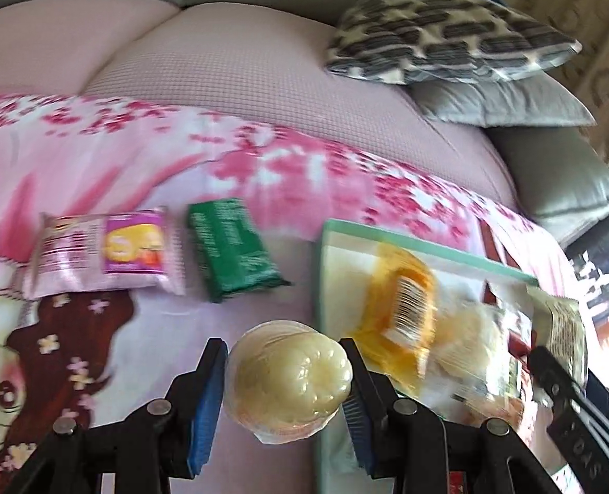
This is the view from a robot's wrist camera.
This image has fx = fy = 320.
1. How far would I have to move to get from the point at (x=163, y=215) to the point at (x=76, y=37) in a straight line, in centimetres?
Roughly 50.6 centimetres in a straight line.
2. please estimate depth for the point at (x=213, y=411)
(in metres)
Somewhere near 0.083 metres.
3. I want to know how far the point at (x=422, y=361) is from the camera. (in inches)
7.5 inches, roughly.
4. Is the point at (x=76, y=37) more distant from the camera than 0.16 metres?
Yes
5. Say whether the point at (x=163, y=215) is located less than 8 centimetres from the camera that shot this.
No
